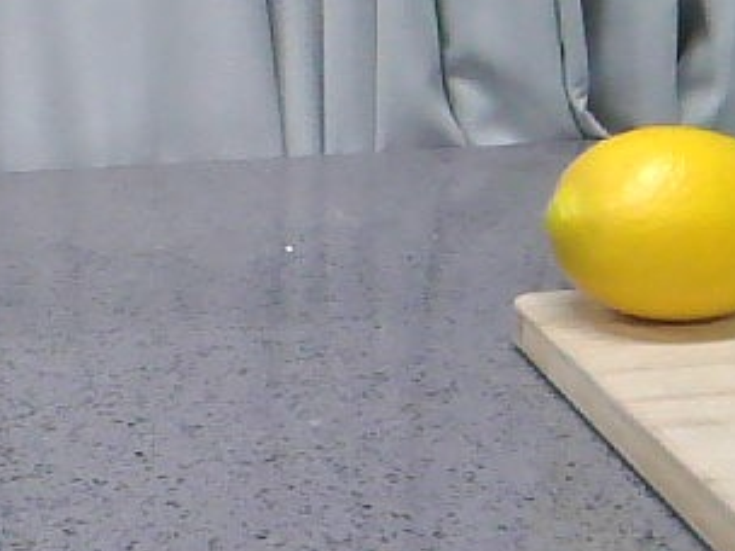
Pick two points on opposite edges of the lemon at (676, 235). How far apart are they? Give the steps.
Real span ≈ 6.3 cm
Endpoints: (676, 126), (676, 320)
Span in pixels = 320 - 126 = 194 px
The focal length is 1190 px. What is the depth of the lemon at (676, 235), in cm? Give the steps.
Depth = focal length × real span / span in pixels = 1190 × 6.3 / 194 = 38.6 cm
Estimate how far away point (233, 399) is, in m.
0.41
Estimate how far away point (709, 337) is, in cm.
39.5
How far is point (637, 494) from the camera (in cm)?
33.8
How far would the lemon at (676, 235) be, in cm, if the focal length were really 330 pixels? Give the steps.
Depth = focal length × real span / span in pixels = 330 × 6.3 / 194 = 10.7 cm
